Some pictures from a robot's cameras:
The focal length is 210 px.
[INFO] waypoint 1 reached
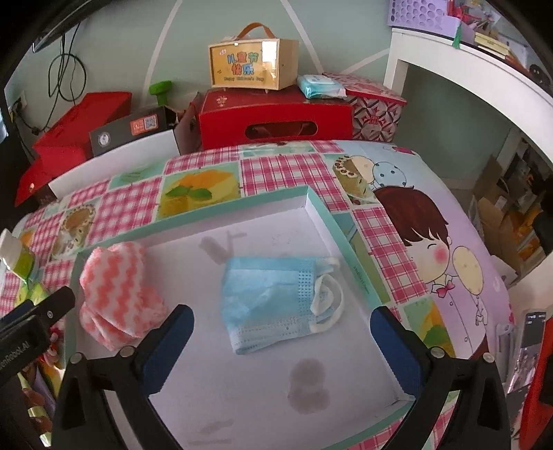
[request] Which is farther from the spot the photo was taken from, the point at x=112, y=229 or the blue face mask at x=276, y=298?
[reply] point at x=112, y=229
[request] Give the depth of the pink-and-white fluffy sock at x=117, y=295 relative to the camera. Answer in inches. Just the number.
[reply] 4.7
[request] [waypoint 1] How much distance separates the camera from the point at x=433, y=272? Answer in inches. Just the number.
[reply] 7.4
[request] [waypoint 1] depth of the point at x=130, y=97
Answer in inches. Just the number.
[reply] 15.2
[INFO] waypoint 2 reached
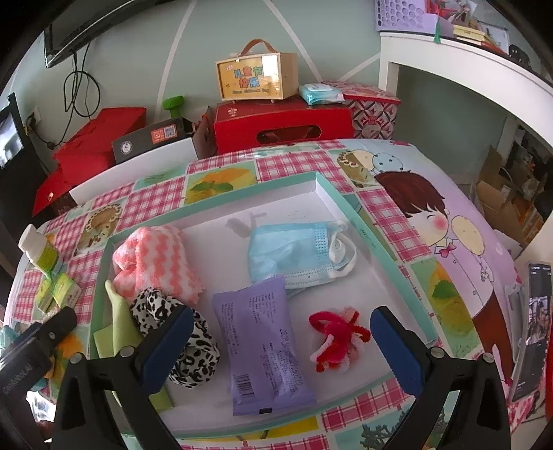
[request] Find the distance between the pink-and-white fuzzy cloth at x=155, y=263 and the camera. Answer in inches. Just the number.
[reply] 5.9
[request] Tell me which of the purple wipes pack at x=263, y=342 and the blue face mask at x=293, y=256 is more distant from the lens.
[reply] blue face mask
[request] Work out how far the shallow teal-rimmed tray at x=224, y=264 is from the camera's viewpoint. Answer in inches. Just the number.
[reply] 8.3
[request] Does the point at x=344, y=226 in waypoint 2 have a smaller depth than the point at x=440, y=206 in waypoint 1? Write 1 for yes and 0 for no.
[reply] 1
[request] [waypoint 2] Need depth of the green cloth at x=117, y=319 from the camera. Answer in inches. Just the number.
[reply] 4.9
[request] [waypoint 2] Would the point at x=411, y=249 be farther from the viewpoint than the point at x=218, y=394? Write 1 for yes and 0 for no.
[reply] 1
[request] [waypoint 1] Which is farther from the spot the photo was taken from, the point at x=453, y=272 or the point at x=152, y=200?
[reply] point at x=152, y=200
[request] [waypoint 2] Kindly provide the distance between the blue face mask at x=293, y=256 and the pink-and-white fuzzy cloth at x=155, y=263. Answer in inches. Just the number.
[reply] 4.6
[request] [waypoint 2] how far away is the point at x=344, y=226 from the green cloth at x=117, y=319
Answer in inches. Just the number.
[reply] 8.6
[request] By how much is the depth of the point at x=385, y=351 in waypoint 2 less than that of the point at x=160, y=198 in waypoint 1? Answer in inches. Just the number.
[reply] 6.7
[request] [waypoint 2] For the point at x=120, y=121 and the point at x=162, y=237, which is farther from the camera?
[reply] point at x=120, y=121
